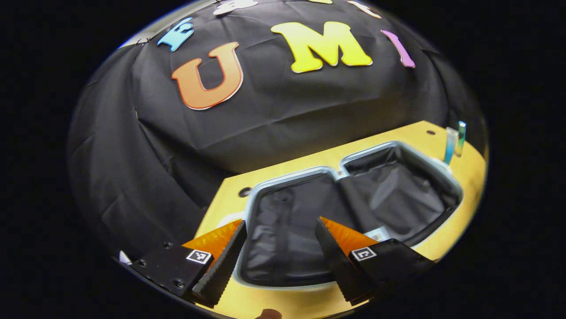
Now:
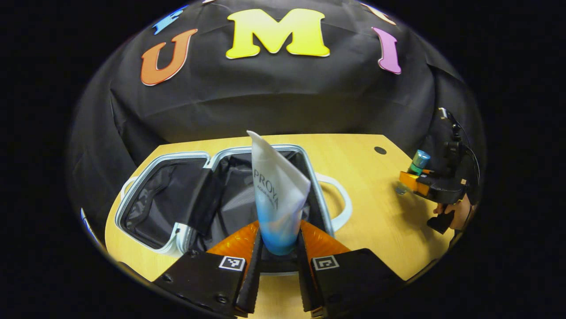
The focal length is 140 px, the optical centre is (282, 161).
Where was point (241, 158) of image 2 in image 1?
[355, 164]
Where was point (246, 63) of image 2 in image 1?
[313, 76]
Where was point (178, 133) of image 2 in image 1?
[250, 158]
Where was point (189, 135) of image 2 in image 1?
[265, 158]
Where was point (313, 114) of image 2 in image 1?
[378, 116]
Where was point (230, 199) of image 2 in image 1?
[372, 198]
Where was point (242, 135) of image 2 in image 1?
[325, 148]
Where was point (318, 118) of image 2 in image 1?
[381, 118]
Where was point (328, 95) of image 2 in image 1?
[383, 97]
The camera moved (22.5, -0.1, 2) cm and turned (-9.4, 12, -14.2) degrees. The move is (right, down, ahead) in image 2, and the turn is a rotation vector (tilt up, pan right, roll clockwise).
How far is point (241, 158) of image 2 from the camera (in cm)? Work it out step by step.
Match in image 1: (355, 164)
Lens distortion: too large to triangulate
Estimated depth: about 33.8 cm
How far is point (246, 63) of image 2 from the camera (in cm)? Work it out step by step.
Match in image 1: (313, 76)
Lens distortion: too large to triangulate
Estimated depth: about 32.8 cm
